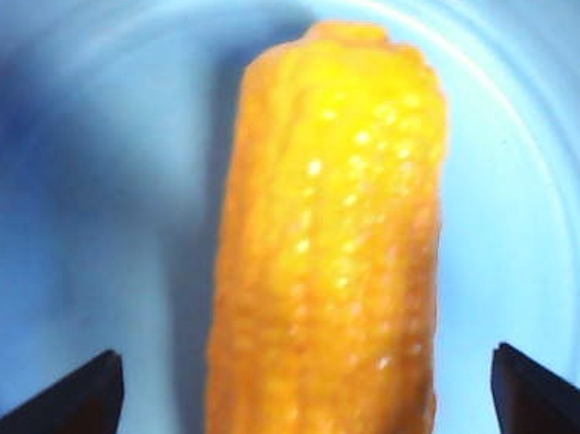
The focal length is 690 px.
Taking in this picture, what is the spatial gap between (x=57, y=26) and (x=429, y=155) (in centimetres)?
9.2

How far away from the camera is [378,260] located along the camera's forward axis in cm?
15.6

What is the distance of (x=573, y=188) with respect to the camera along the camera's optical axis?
0.203 metres

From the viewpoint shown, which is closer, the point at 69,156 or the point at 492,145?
the point at 69,156

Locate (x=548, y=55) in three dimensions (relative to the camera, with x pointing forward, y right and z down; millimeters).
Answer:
(193, 73, -45)

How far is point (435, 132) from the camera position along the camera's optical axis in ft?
0.539

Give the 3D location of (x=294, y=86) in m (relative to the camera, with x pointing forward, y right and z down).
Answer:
(0.158, 0.001, -0.030)

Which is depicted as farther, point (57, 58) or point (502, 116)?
point (502, 116)

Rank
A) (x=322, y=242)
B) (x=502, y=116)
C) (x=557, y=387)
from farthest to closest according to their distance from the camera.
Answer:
(x=502, y=116), (x=322, y=242), (x=557, y=387)

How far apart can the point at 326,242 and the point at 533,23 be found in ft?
0.300

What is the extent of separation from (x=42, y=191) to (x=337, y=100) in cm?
7.2

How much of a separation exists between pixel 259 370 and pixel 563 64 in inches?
4.68

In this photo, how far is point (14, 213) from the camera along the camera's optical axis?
6.29 inches

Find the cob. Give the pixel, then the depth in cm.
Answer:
(322, 323), 15.2 cm

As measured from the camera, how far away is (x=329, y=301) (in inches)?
6.02

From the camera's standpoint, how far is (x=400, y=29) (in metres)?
0.197

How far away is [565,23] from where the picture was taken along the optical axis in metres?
0.186

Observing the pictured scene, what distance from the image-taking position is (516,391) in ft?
0.353
